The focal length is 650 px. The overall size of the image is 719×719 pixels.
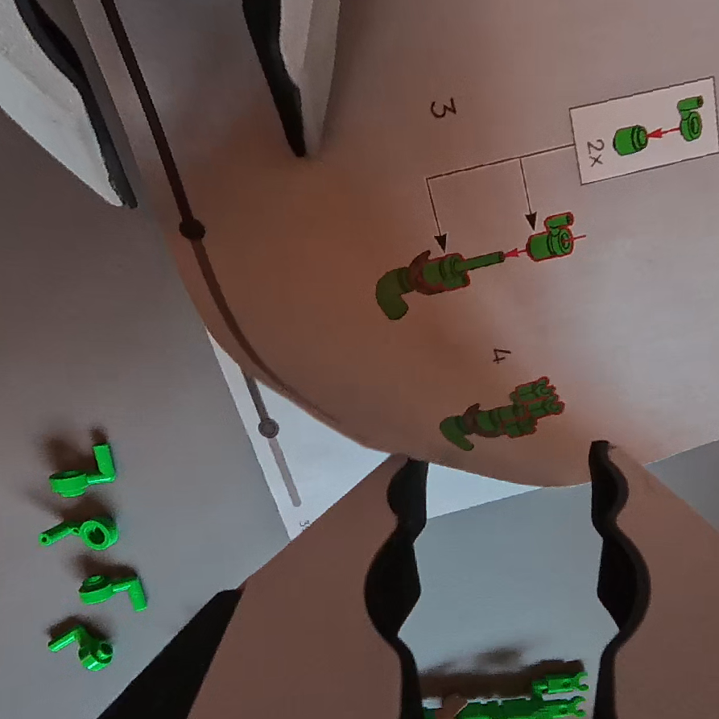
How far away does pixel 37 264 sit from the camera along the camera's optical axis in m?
0.17

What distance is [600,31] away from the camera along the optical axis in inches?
6.25

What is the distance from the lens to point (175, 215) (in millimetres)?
171

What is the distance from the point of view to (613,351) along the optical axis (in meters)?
0.17

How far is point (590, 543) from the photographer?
175 mm

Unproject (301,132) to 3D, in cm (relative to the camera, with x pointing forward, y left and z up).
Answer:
(15.5, 0.8, 4.3)

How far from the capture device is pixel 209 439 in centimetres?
17.8

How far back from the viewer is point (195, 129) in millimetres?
168

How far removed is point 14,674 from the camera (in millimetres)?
189

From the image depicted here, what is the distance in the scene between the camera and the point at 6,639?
0.616 feet
